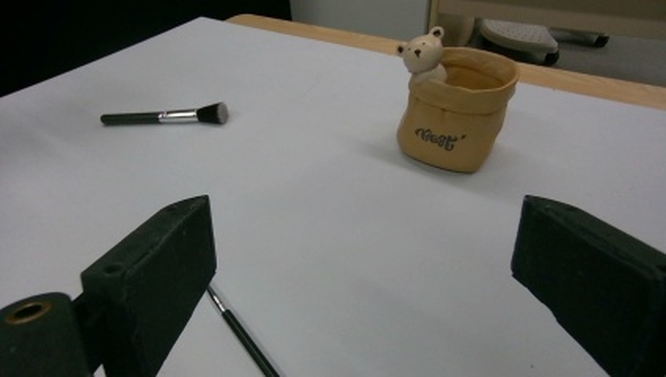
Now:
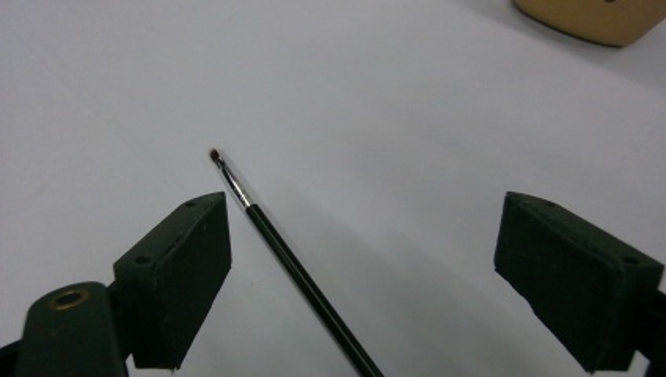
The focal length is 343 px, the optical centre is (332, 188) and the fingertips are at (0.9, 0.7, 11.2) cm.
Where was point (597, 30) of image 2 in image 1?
[455, 163]
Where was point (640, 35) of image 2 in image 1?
[480, 163]
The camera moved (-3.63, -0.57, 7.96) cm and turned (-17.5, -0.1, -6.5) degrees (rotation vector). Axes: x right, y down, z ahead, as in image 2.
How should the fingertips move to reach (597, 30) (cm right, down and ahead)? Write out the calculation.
Match in image 1: (455, 163)
Lens distortion: small
Without the rotation = (455, 163) rotated by (17.5, 0.1, 6.5) degrees = (472, 68)
Disparity in x = 472 - 597 = -125 px
Pixels from centre = 472 - 332 = 140 px
Depth = (focal length * move right - pixels from centre * move ahead) / disparity = (343 * (-3.63) - 140 * 7.96) / (-125) = (-1245.09 - 1114.4) / (-125) = -2359.49 / (-125) = 18.9 cm
Right of the camera ≈ 14.8 cm
Down from the camera ≈ -8.8 cm
From the fingertips = (right, down, depth) - fingertips = (14.8, -8.8, 18.9) - (0.9, 0.7, 11.2) = (13.9, -9.5, 7.7) cm
Would closing now pinch that exact spot? no
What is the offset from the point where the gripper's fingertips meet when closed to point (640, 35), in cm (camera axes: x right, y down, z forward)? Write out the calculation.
Match in image 1: (480, 163)
Lens distortion: small
Without the rotation = (480, 163) rotated by (17.5, 0.1, 6.5) degrees = (499, 71)
Disparity in x = 499 - 640 = -141 px
Pixels from centre = 499 - 332 = 167 px
Depth = (focal length * move right - pixels from centre * move ahead) / disparity = (343 * (-3.63) - 167 * 7.96) / (-141) = (-1245.09 - 1329.32) / (-141) = -2574.41 / (-141) = 18.3 cm
Right of the camera ≈ 16.6 cm
Down from the camera ≈ -8.2 cm
From the fingertips = (right, down, depth) - fingertips = (16.6, -8.2, 18.3) - (0.9, 0.7, 11.2) = (15.7, -8.9, 7.1) cm
Would closing now pinch that exact spot? no
